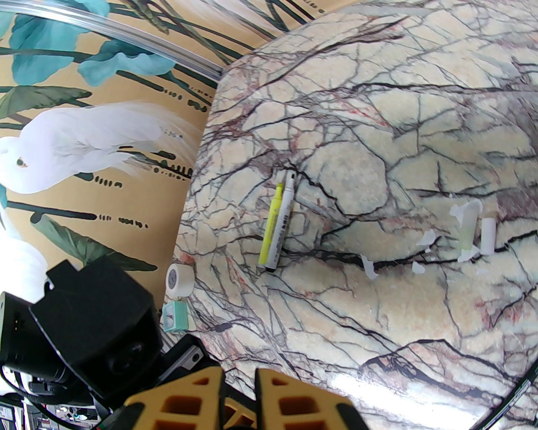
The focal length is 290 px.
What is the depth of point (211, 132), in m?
0.648
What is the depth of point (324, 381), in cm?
27.4
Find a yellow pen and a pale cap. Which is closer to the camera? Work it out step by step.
Yellow pen: at (271, 226), depth ≈ 39.2 cm
Pale cap: at (466, 232), depth ≈ 19.3 cm
Compare the depths: 19.3 < 39.2
Closer: pale cap
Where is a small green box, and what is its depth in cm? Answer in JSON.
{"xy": [172, 315], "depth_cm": 54.1}
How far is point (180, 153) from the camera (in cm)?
73.7
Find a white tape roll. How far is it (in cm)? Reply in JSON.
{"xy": [180, 279], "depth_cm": 54.1}
